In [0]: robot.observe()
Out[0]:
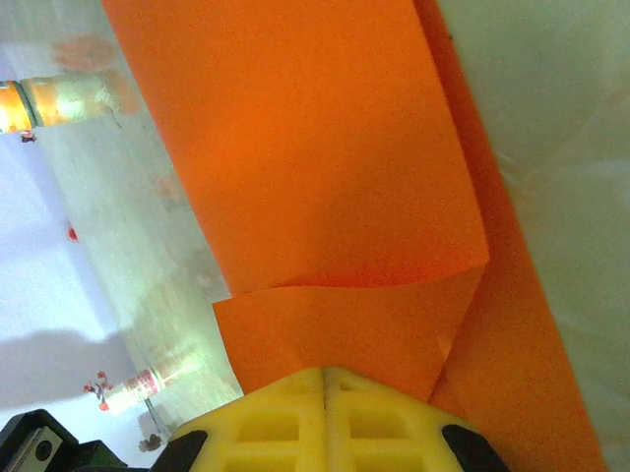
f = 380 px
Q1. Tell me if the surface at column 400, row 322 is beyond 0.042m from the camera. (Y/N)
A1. Y

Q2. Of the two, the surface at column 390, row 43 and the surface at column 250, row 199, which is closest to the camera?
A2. the surface at column 390, row 43

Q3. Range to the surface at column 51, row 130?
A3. 0.356m

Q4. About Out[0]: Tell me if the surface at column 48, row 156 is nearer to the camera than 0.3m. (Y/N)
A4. N

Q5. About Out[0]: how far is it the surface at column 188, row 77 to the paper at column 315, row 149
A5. 0.048m

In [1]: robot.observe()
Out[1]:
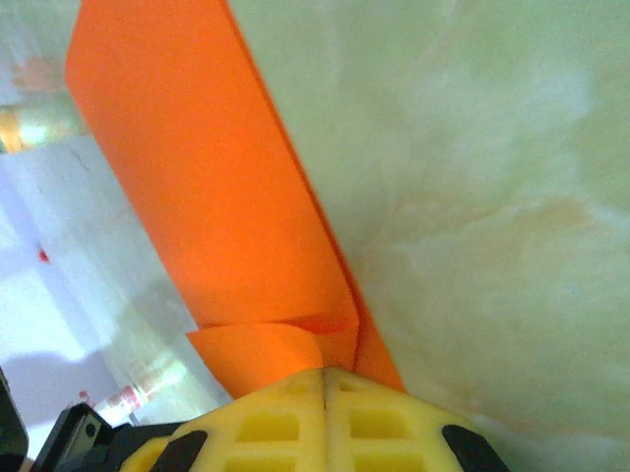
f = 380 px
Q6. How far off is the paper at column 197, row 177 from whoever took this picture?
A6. 0.103m

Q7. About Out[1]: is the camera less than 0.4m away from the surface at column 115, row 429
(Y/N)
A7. Y

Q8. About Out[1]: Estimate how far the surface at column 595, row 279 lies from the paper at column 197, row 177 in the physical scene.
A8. 0.090m

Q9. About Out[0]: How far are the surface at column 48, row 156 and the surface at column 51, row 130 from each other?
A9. 0.136m

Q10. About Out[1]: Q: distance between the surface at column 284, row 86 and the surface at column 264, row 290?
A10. 0.054m

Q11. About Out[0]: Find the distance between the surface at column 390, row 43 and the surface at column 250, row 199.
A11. 0.053m

